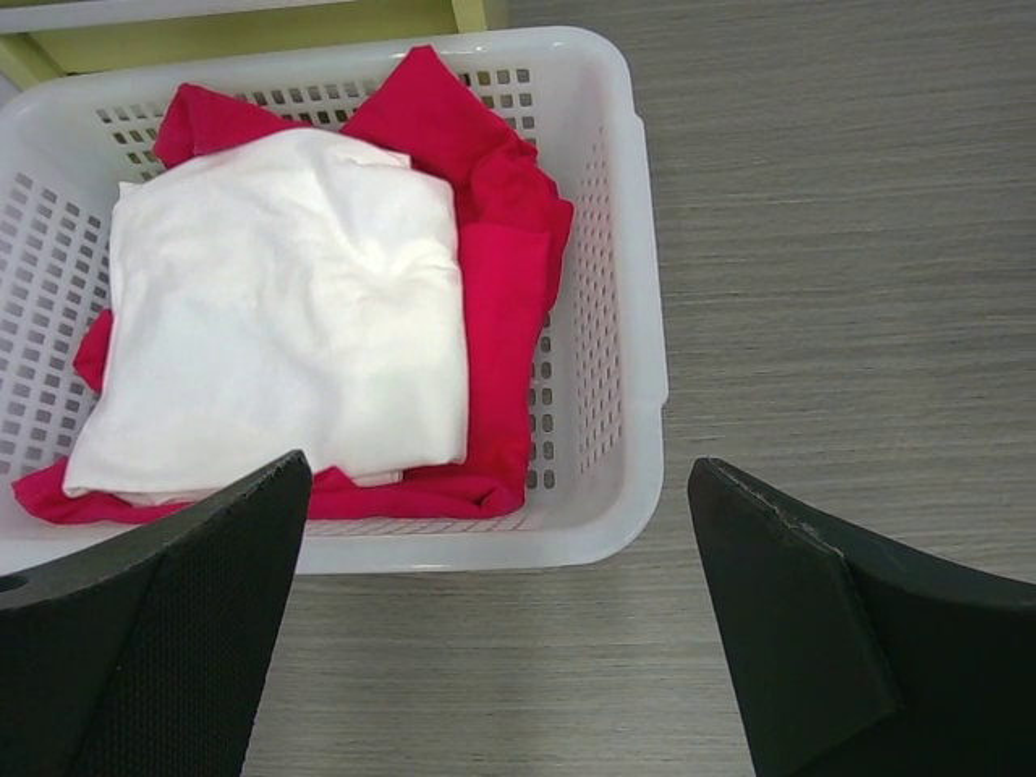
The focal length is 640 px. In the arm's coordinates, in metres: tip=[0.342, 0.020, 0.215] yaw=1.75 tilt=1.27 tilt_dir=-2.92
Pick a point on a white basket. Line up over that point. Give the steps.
White basket: at (76, 136)
Where the gripper would land: (536, 535)
Offset right in the image ≈ -0.264 m
Offset up in the image ≈ 0.236 m
Image right, in the arm's axes = (cos(yaw), sin(yaw)) = (cos(1.75), sin(1.75)) = (-0.178, 0.984)
Image up, in the arm's axes = (-sin(yaw), cos(yaw)) = (-0.984, -0.178)
Move = offset right × image right + offset up × image up = -0.264 × (-0.178, 0.984) + 0.236 × (-0.984, -0.178) = (-0.185, -0.302) m
Goal = tip + move = (0.342, 0.020) + (-0.185, -0.302) = (0.157, -0.282) m
Length of the move = √((-0.185)² + (-0.302)²) = 0.354 m
Lined up already (within 0.02 m)? 0.354 ≥ 0.02, so no
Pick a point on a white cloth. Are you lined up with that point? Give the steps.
White cloth: at (285, 274)
Where the gripper would land: (536, 535)
Offset right in the image ≈ -0.130 m
Offset up in the image ≈ 0.140 m
Image right, in the arm's axes = (cos(yaw), sin(yaw)) = (cos(1.75), sin(1.75)) = (-0.178, 0.984)
Image up, in the arm's axes = (-sin(yaw), cos(yaw)) = (-0.984, -0.178)
Move = offset right × image right + offset up × image up = -0.130 × (-0.178, 0.984) + 0.140 × (-0.984, -0.178) = (-0.115, -0.153) m
Goal = tip + move = (0.342, 0.020) + (-0.115, -0.153) = (0.227, -0.133) m
Length of the move = √((-0.115)² + (-0.153)²) = 0.191 m
Lined up (within 0.02 m)? 0.191 ≥ 0.02, so no
